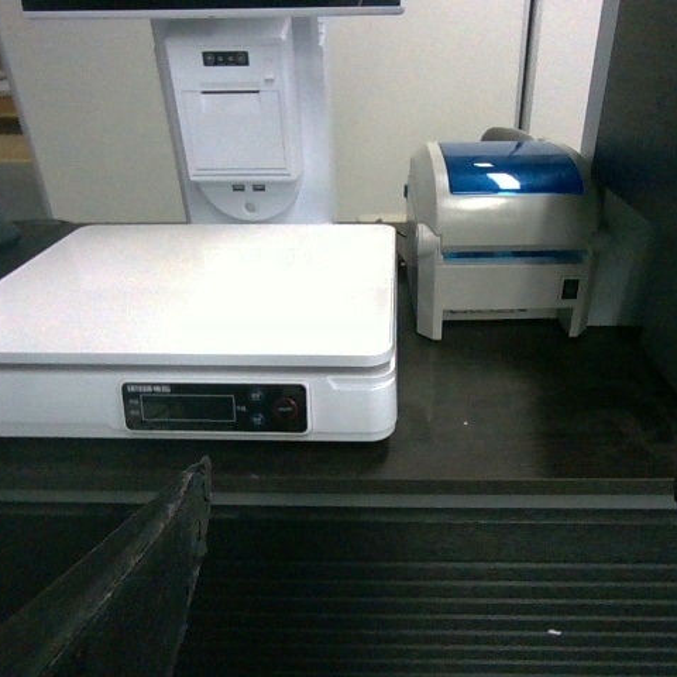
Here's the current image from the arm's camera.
Looking down the gripper's axis, the fingertips are behind the scale at (x=43, y=367) by 259 mm.
The off-center distance of the scale at (x=43, y=367) from the gripper centerline is 253 mm left.
